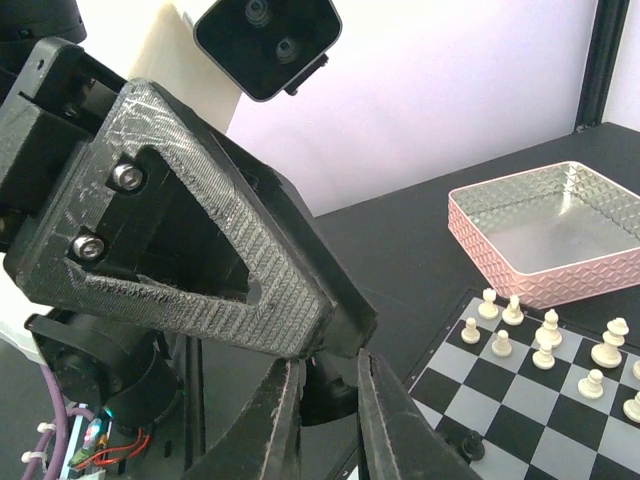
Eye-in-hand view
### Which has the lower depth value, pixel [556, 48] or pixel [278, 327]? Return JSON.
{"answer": "pixel [278, 327]"}

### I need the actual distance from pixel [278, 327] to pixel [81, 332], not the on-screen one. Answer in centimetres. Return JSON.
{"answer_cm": 26}

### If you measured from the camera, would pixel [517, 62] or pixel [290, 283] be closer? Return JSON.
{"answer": "pixel [290, 283]"}

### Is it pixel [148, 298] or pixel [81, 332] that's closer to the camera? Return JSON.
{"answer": "pixel [148, 298]"}

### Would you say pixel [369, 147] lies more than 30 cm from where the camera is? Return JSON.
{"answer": true}

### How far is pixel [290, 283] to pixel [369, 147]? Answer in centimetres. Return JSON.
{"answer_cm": 58}

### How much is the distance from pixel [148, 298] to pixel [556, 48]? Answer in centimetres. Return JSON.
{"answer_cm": 76}

